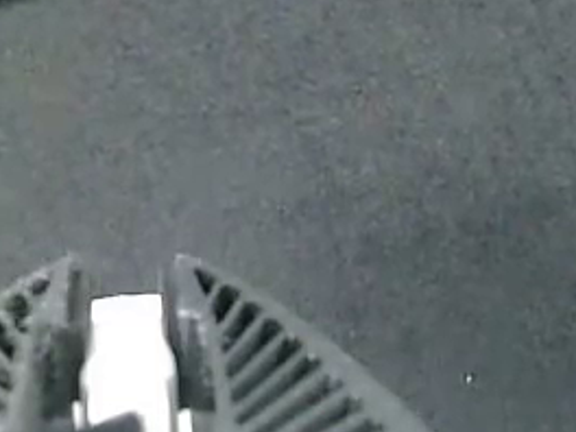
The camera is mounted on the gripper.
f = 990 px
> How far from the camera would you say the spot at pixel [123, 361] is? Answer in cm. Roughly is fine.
roughly 12 centimeters
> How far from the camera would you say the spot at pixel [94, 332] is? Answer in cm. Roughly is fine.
roughly 13 centimeters
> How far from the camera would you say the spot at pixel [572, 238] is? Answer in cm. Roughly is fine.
roughly 22 centimeters
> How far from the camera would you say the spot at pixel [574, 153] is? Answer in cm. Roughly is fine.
roughly 23 centimeters
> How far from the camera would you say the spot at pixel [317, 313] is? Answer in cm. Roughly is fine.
roughly 21 centimeters
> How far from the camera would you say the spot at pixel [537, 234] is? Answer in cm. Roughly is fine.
roughly 22 centimeters
